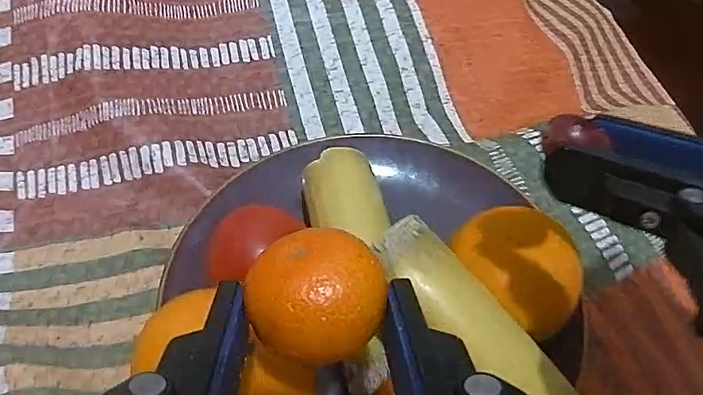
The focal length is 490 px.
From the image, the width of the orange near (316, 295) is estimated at 32 millimeters.
